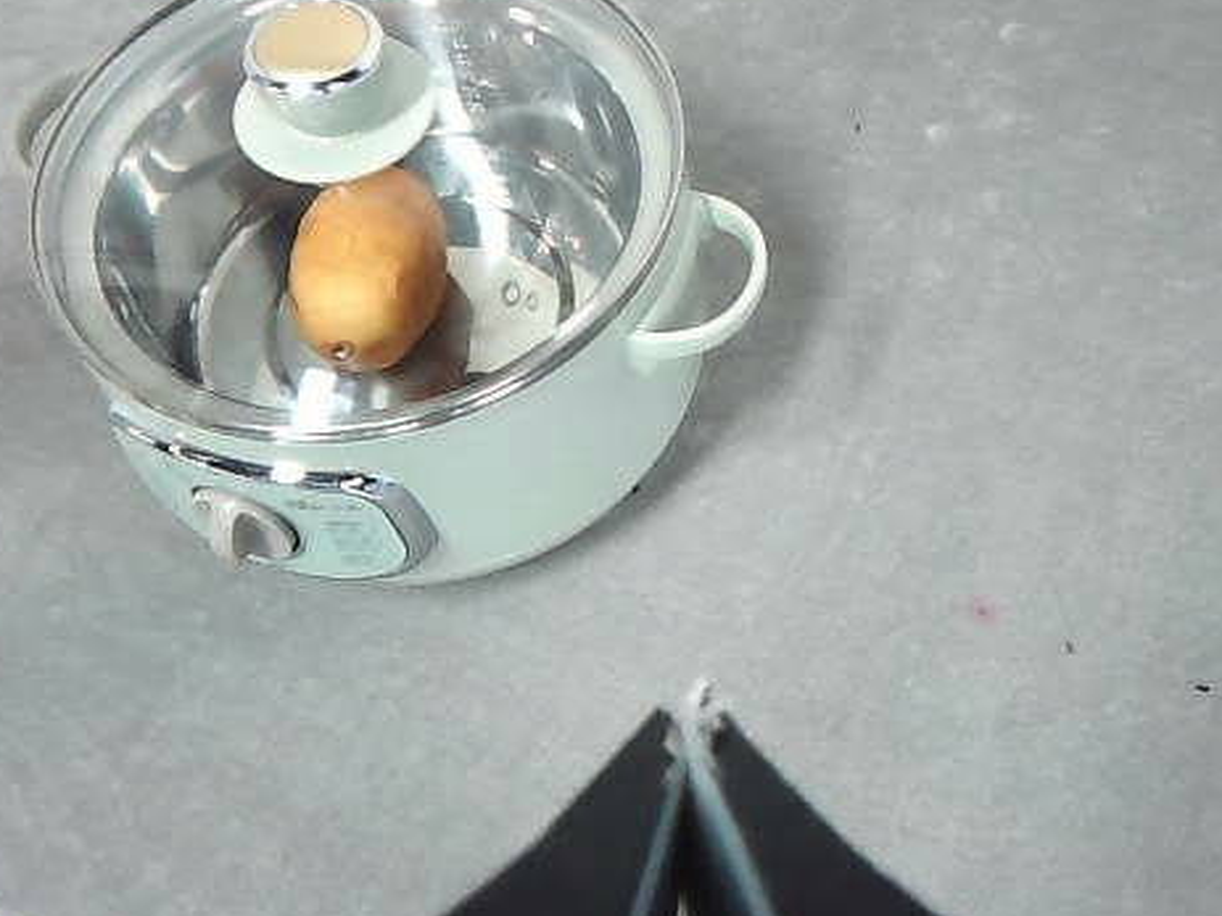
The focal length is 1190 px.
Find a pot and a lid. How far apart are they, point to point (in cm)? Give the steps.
Pot: pixel (452, 463), depth ≈ 40.8 cm
Lid: pixel (552, 146), depth ≈ 50.8 cm
Difference in the image plane ≈ 14.1 cm
Depth difference = 50.8 - 40.8 = 10.0 cm
Distance = √(difference in the image plane² + depth difference²) = √(14.1² + 10.0²) = 17.3 cm
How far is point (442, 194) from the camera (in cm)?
52.1
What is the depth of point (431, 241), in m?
0.477
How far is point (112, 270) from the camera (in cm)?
43.1
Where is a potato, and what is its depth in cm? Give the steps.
Location: (370, 233)
Edge pixels: (291, 267), (444, 267)
Size in pixels = 444 - 291 = 153 px
Actual size ≈ 5.8 cm
Distance from the camera = focal length × actual size / size in pixels = 1190 × 5.8 / 153 = 45.1 cm
